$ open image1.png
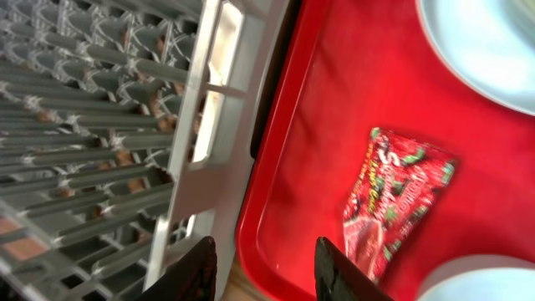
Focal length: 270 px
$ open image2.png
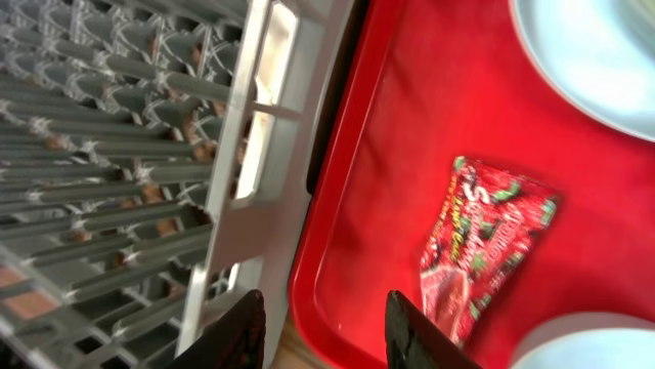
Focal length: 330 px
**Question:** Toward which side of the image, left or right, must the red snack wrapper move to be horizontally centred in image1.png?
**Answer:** Left.

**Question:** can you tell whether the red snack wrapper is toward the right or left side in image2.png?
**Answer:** Right.

